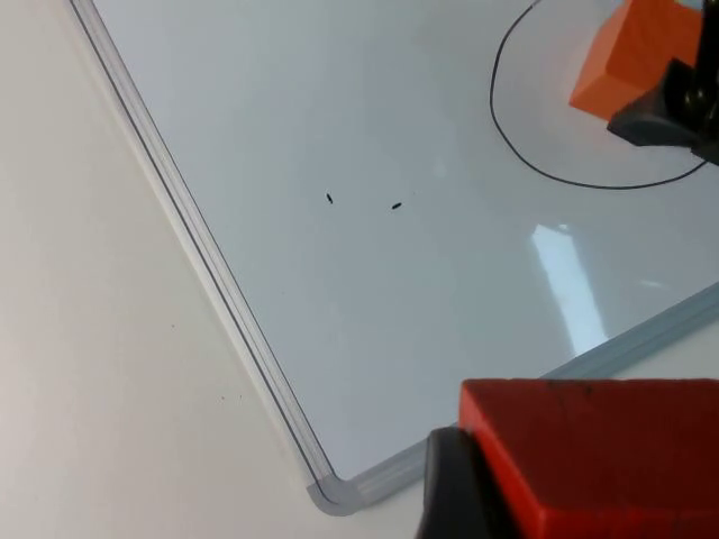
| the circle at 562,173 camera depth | 15.7 in |
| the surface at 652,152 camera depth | 15.8 in |
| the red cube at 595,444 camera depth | 3.9 in |
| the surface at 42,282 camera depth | 15.3 in |
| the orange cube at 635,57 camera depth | 13.7 in |
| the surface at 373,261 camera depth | 15.4 in |
